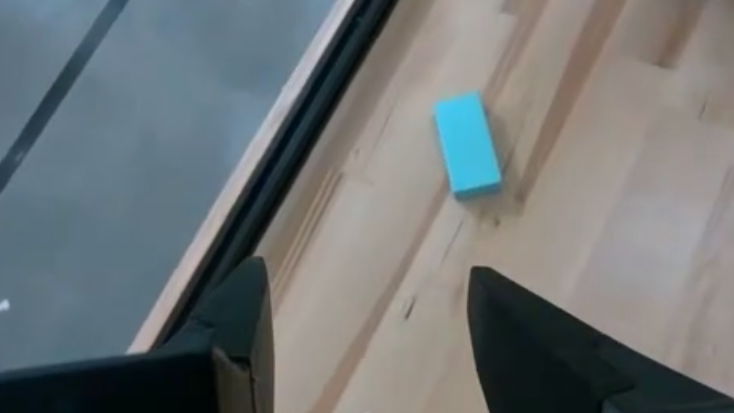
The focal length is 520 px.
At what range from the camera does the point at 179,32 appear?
5.196ft

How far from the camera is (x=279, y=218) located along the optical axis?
1.105 ft

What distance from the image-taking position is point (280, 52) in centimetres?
147.3

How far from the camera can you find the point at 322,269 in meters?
0.320

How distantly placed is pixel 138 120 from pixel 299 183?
4.462 feet

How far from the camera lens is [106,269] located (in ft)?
4.562

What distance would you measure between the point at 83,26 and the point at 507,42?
70.06 inches

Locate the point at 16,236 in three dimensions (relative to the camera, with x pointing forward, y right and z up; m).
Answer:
(1.502, -1.029, -0.087)

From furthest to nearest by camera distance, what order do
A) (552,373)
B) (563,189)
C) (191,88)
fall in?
(191,88)
(563,189)
(552,373)

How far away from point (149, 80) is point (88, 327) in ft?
2.397

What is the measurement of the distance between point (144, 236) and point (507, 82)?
128.1cm

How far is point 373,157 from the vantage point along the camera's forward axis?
33.4 centimetres

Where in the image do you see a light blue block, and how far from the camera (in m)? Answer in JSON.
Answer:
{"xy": [469, 144], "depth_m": 0.307}

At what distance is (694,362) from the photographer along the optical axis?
258 mm

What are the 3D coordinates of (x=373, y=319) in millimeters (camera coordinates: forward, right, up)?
(303, 4, -66)

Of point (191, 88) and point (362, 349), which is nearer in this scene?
point (362, 349)

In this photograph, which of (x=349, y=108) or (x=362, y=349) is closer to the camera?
(x=362, y=349)

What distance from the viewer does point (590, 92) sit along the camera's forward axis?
31.1cm
